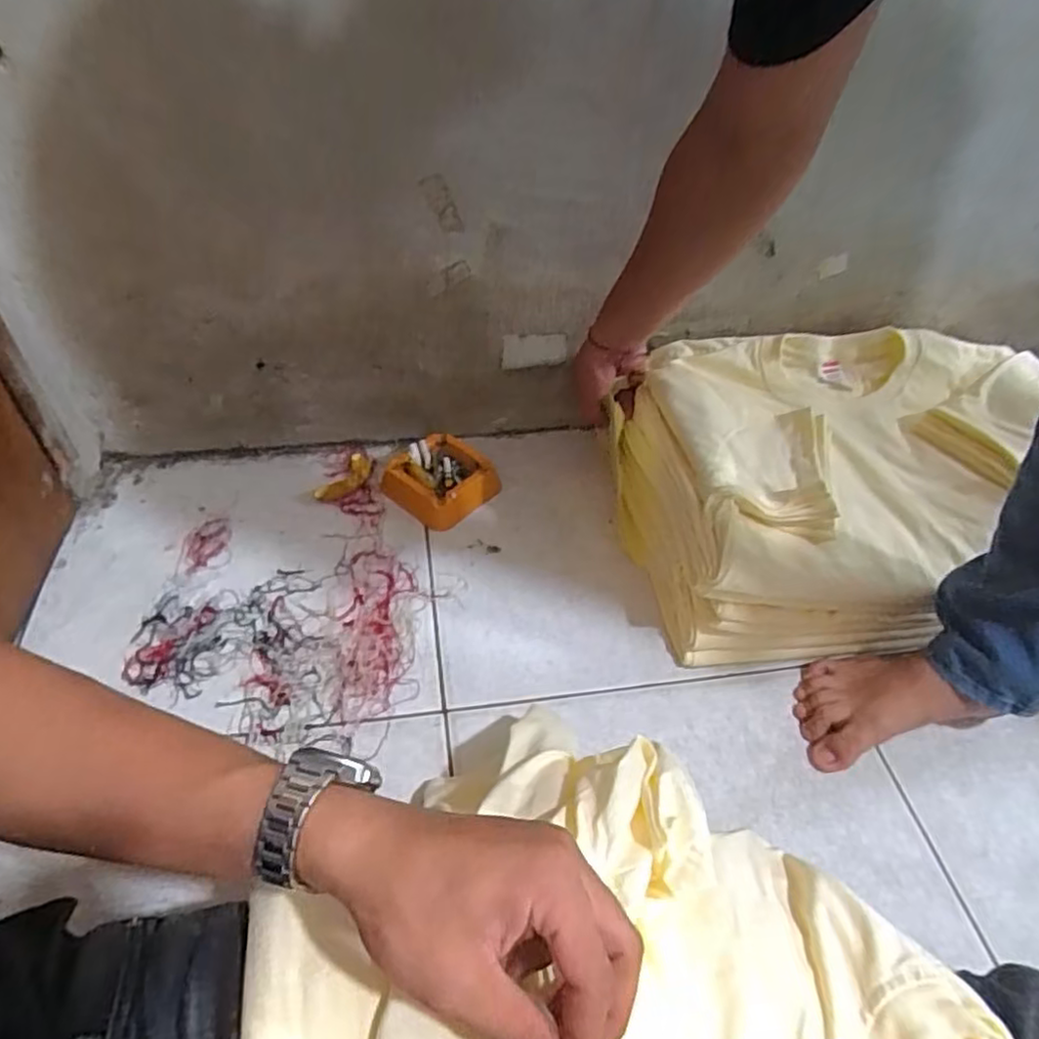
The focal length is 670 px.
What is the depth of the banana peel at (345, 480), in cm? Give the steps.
Edges: (367, 453), (320, 502)
Physical size ≈ 8.4 cm
Size in pixels = √((367 − 320)² + (502 − 453)²) = 68 px
Depth = focal length × physical size / size in pixels = 670 × 8.4 / 68 = 82.8 cm
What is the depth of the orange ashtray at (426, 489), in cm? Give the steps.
Edges: (399, 451), (477, 510)
Physical size ≈ 12.1 cm
Size in pixels = √((477 − 399)² + (510 − 451)²) = 98 px
Depth = focal length × physical size / size in pixels = 670 × 12.1 / 98 = 82.7 cm
